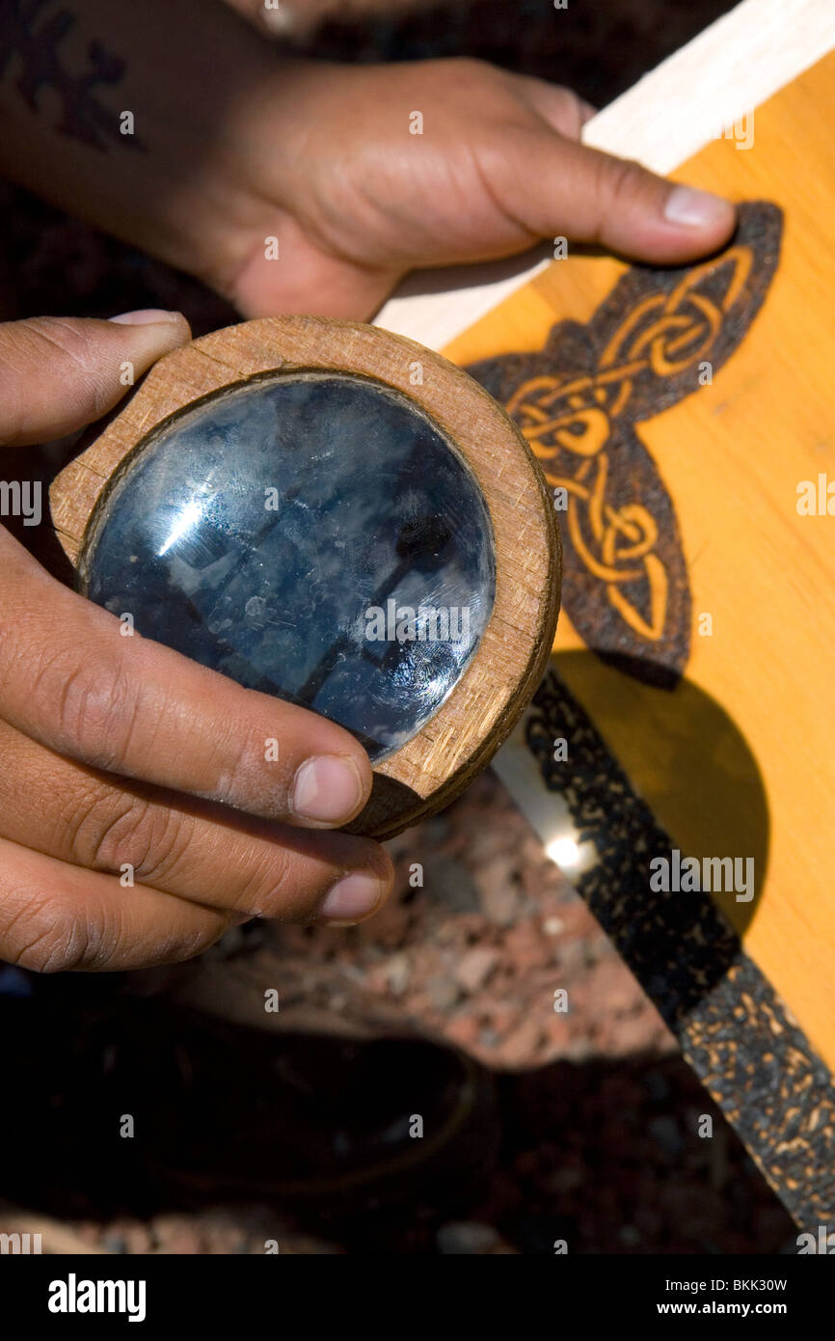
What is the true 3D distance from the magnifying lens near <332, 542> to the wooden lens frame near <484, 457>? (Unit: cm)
2.8 centimetres
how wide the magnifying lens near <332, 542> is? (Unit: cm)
8.1 centimetres
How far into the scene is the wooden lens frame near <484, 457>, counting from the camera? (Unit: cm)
27.6 centimetres
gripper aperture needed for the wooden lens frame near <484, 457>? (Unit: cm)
7.9 centimetres
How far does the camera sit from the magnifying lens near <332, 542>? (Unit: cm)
27.6 centimetres
